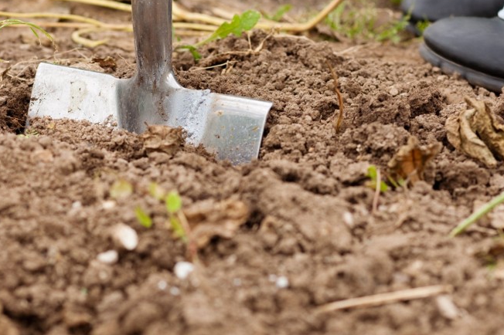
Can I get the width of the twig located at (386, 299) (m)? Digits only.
0.007
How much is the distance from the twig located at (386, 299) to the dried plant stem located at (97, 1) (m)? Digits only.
0.481
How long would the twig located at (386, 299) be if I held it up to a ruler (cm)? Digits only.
7.9
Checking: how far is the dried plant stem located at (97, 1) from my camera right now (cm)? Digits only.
92.8
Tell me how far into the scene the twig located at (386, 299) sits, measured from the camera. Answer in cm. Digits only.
56.8
